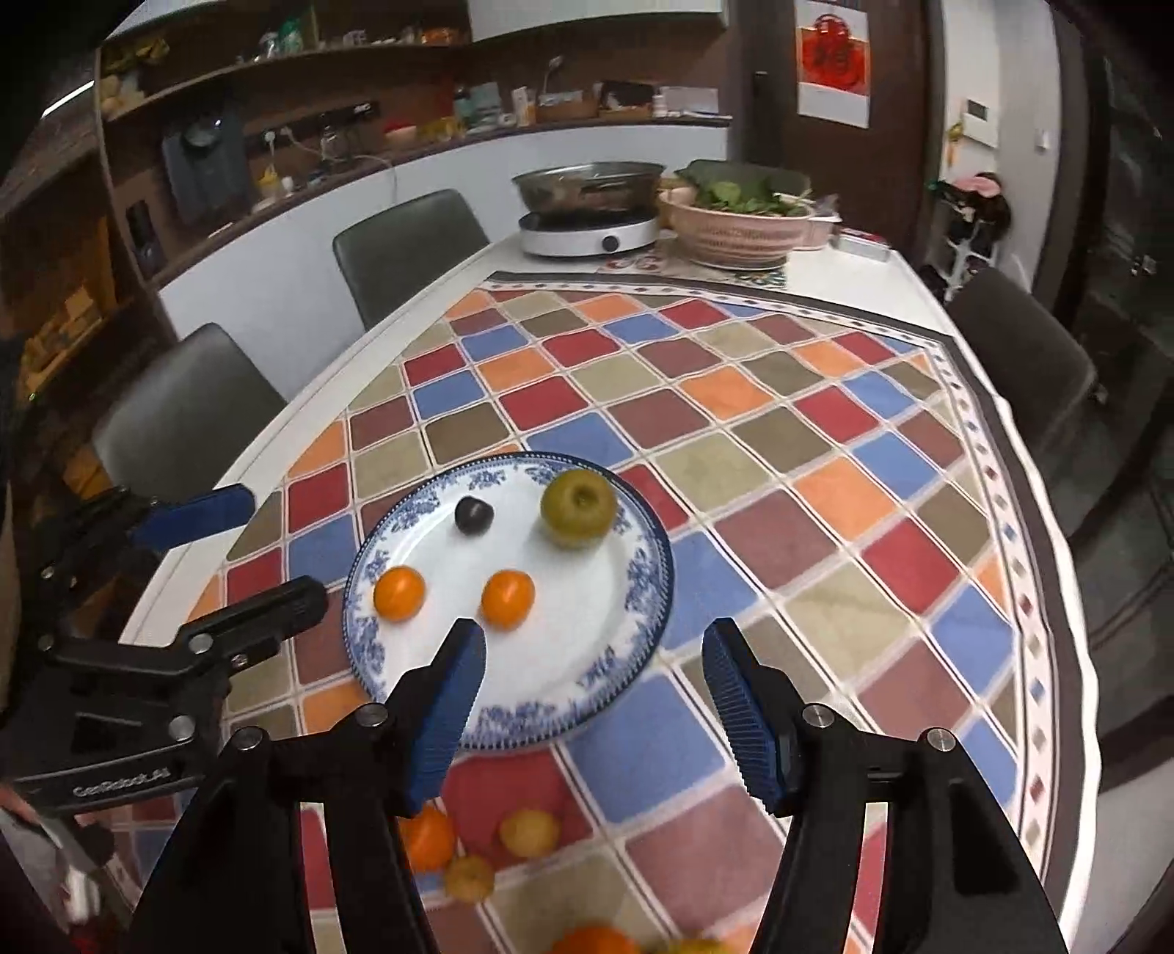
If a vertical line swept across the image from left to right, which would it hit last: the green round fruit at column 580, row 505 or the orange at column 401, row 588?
the green round fruit
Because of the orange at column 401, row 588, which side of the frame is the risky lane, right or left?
left
